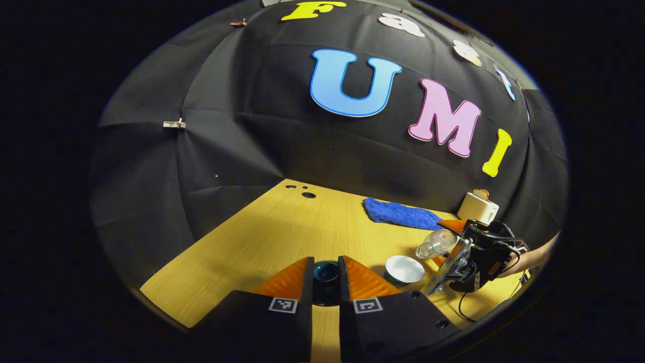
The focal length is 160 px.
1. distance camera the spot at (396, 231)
433 mm.
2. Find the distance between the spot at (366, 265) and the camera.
270 mm.
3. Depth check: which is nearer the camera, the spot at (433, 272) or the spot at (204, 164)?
The spot at (433, 272).
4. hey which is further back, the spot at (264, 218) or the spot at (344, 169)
The spot at (344, 169).
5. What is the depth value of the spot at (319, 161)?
637 mm.
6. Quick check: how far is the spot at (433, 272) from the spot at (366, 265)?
170 mm.
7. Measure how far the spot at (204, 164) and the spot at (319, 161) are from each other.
479 mm.
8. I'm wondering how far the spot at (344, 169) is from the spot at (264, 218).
390 mm.
